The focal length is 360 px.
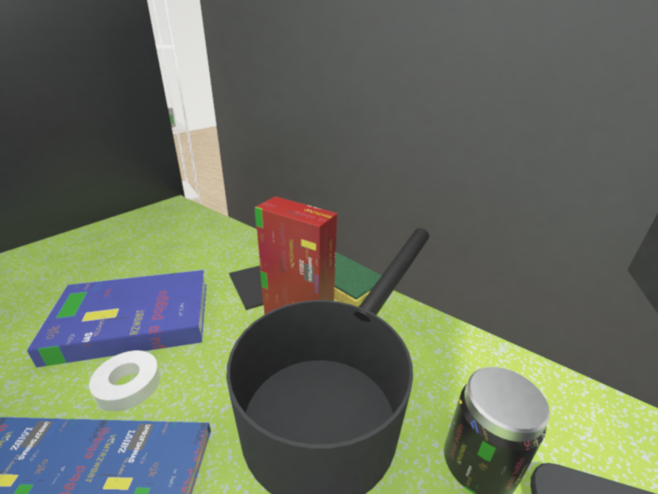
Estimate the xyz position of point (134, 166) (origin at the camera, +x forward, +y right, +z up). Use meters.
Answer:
(0.787, -0.424, 0.175)

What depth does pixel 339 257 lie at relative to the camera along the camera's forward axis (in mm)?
611

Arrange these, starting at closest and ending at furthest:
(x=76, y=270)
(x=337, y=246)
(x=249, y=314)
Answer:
1. (x=249, y=314)
2. (x=76, y=270)
3. (x=337, y=246)

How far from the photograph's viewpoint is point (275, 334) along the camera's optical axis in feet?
1.33

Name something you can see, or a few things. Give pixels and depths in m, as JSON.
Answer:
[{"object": "box", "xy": [295, 252], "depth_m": 0.435}, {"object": "jar", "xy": [495, 431], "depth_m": 0.280}, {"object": "pot", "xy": [323, 390], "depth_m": 0.412}]

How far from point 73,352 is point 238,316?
20.0 cm

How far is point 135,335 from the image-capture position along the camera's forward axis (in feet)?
1.47

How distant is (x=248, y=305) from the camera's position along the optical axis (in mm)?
536

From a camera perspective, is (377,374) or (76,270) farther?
(76,270)

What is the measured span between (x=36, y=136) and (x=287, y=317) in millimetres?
591

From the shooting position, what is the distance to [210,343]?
475 mm

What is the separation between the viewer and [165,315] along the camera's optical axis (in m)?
0.48

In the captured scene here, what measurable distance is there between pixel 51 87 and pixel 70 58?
0.06 meters

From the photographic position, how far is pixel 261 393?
0.41 meters

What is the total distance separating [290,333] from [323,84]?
19.22 inches

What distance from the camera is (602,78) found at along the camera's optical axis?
1.432 ft

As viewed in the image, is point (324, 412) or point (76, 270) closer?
point (324, 412)

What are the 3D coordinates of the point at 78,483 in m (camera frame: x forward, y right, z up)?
(0.312, -0.216, -0.204)
